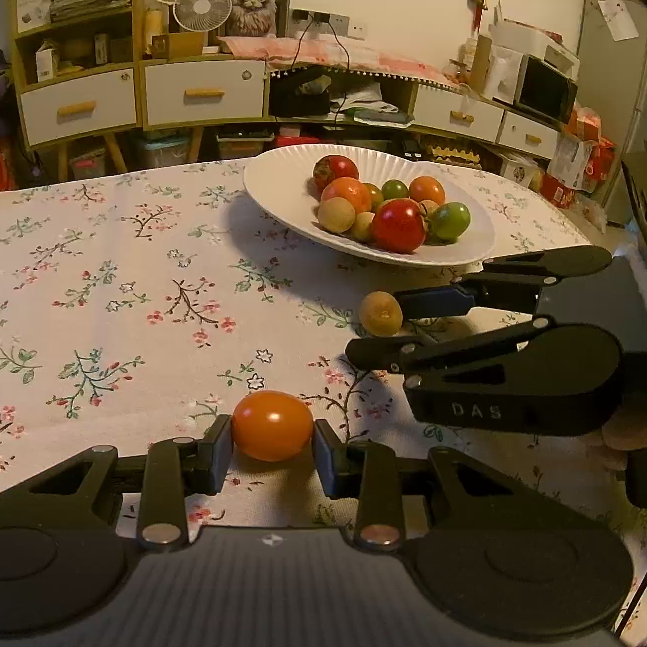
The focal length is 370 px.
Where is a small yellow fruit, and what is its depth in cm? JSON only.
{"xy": [381, 314], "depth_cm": 20.7}
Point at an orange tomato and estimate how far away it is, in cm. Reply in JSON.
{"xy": [271, 424], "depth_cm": 13.7}
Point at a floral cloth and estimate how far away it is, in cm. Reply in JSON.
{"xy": [84, 299], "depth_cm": 22.6}
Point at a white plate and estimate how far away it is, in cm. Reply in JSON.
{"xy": [278, 194], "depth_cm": 27.8}
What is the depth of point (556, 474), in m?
0.15
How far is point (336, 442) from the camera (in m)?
0.12
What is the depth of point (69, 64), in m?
0.78
